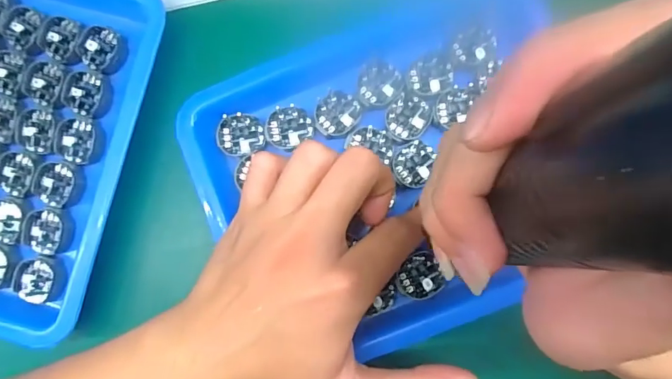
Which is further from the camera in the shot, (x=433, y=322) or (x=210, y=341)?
(x=433, y=322)

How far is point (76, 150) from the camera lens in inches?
11.33

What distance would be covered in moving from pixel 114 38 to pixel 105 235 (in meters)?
0.123

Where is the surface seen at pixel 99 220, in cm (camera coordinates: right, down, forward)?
(-13.9, 1.8, 27.2)

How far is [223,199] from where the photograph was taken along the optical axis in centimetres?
26.7

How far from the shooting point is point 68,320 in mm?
265

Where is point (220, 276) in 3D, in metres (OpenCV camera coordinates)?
(-0.056, 0.042, 0.224)

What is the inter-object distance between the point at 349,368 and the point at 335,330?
29 mm

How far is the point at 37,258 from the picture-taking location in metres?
0.283

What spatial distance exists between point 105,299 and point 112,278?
13mm

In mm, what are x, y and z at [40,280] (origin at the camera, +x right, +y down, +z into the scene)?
(-179, 55, 281)

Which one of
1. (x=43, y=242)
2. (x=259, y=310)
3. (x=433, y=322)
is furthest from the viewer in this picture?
(x=43, y=242)

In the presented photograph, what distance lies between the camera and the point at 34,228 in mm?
284

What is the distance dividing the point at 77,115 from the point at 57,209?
59 millimetres

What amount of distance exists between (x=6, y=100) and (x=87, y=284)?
0.425 feet

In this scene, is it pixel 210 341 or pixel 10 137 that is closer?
pixel 210 341

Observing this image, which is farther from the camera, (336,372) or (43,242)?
(43,242)

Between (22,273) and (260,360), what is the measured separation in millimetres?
177

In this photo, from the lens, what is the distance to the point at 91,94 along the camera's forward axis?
0.951ft

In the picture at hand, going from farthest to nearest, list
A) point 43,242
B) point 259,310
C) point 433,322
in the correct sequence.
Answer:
point 43,242 → point 433,322 → point 259,310

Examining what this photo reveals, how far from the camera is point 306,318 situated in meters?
0.195

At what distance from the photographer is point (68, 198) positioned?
286mm

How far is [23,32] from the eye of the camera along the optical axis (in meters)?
0.295
